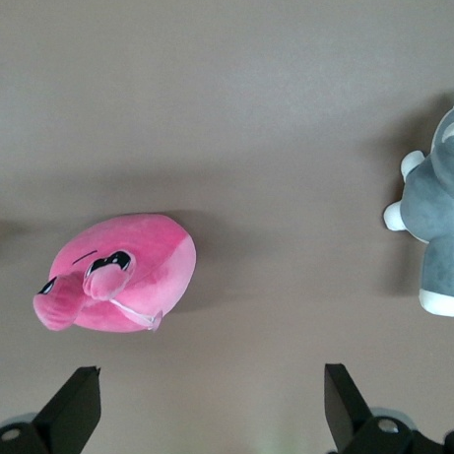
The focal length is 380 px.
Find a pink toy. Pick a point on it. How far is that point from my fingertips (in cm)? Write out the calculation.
Where the fingertips would meet: at (212, 371), depth ≈ 16.4 cm
Pink toy: at (122, 273), depth ≈ 37.5 cm
Ahead = object depth − fingertip depth = 37.5 − 16.4 = 21.1 cm
Right of the fingertips ≈ -10.2 cm
Down from the fingertips ≈ -2.0 cm
Total distance = √(ahead² + right² + down²) = √(21.1² + (-10.2)² + (-2.0)²) = 23.5 cm
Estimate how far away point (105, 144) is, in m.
0.523
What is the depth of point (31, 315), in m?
0.595
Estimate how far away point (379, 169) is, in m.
0.528
